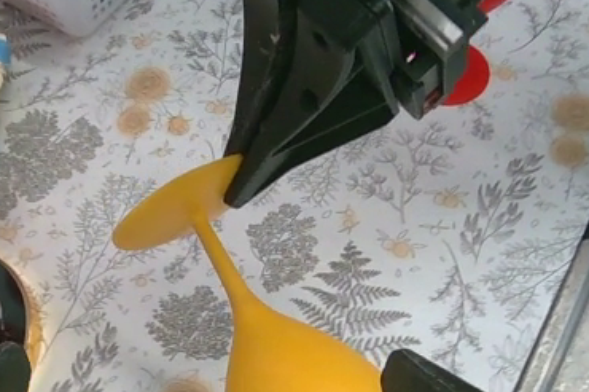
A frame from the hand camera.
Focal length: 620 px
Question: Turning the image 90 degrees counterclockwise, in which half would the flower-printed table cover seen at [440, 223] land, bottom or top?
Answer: top

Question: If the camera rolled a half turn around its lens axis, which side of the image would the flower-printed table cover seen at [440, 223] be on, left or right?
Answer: left

